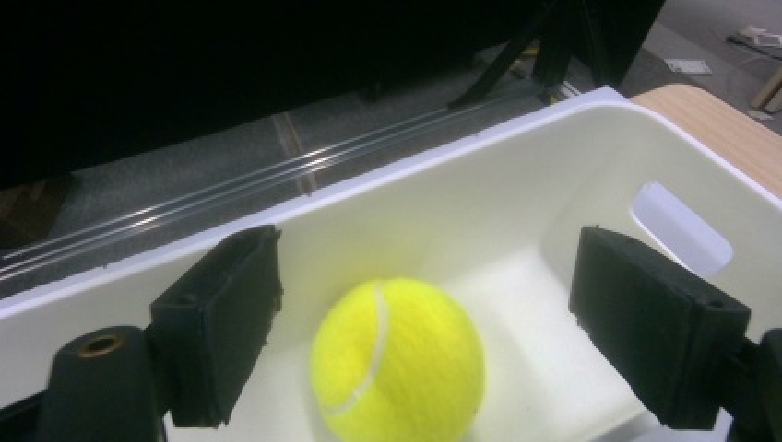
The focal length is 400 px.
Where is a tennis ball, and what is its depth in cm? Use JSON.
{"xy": [397, 360], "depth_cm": 13.4}
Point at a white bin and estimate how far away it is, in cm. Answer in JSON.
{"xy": [554, 174], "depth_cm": 17.6}
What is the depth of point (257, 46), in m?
0.98
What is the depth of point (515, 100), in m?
1.34
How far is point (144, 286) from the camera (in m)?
0.12
